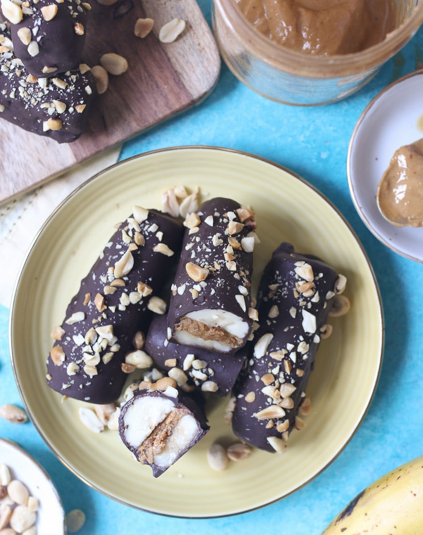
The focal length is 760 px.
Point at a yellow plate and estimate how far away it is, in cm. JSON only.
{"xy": [276, 224], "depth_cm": 37.9}
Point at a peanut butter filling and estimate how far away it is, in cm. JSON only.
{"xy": [207, 332], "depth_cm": 34.0}
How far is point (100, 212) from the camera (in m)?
0.380
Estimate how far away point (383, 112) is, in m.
0.372
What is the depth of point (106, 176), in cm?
37.3
